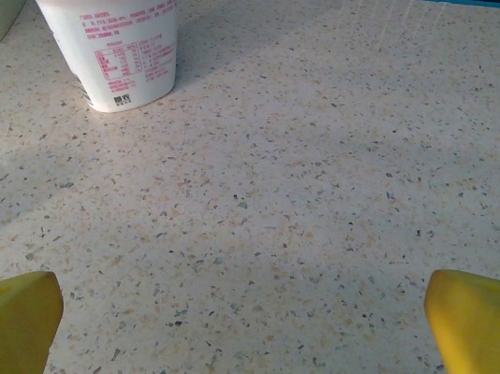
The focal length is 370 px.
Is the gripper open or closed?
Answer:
The gripper is open, with its two fingers far apart.
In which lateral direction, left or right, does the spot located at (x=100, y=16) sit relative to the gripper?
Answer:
Confirmed: left.
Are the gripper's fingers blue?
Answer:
No, the gripper's fingers are yellow.
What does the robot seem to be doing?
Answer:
It may be getting ready to pick something up from the speckled surface, though the exact task isn't clear.
